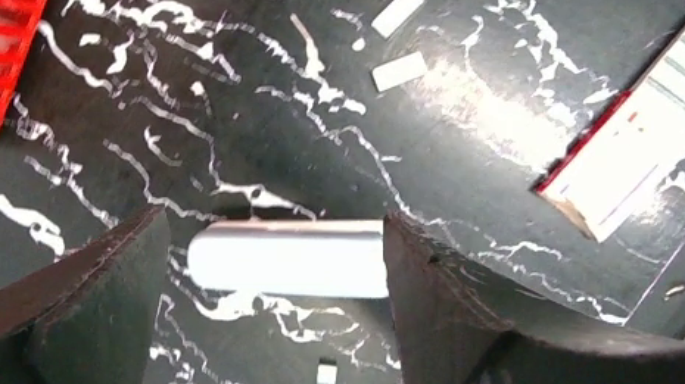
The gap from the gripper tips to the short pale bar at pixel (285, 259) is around 0.12 m.
